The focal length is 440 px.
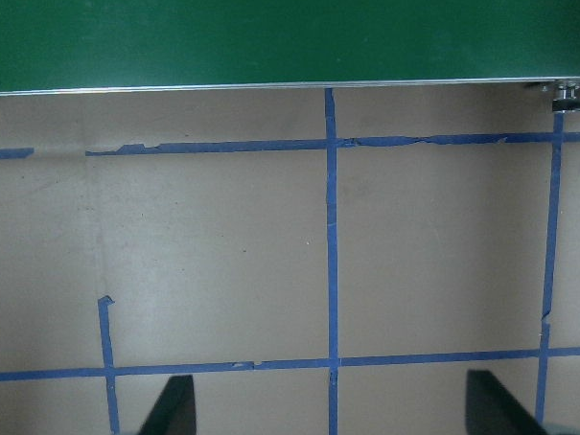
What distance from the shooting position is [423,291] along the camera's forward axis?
19.16 inches

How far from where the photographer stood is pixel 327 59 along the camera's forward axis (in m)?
0.376

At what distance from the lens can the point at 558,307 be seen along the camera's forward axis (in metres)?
0.493

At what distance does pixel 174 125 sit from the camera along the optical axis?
0.455 meters

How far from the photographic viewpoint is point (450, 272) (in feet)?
1.588

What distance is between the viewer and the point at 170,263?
476mm

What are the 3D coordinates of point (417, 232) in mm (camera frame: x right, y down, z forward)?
(138, 16, 477)

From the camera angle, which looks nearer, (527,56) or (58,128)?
(527,56)

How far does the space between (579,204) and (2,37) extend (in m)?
0.580

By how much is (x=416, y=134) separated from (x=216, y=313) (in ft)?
0.943

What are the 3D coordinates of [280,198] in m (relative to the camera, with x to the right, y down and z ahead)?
(-0.010, -0.020, 0.468)

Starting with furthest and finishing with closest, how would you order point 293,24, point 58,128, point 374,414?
point 374,414 > point 58,128 > point 293,24

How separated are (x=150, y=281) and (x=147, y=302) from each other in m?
0.024

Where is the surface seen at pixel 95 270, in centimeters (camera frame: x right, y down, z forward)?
(-20.8, 5.7, 47.6)

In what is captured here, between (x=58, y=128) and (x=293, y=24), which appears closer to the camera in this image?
(x=293, y=24)

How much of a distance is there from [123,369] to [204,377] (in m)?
0.090

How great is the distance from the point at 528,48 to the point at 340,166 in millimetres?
197

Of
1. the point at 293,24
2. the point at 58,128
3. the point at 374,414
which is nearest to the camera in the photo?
the point at 293,24

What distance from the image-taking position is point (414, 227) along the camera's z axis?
47.6cm

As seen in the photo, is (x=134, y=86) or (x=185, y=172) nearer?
(x=134, y=86)

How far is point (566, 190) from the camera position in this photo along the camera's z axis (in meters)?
0.473

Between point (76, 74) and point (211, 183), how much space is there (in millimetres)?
157

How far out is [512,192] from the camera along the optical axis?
47.2 cm
